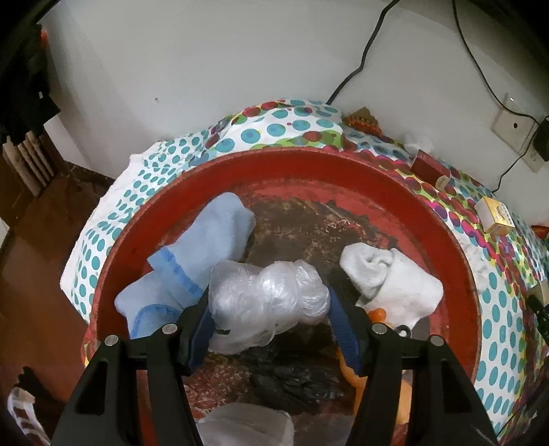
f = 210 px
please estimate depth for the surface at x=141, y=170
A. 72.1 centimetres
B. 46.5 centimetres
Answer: B.
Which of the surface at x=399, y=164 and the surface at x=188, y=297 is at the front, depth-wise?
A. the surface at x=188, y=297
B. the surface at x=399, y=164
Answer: A.
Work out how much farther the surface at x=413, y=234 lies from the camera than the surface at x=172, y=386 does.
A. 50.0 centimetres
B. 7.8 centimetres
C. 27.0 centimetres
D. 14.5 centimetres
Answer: D.
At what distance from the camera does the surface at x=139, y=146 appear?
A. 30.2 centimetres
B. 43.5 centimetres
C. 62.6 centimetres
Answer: C.
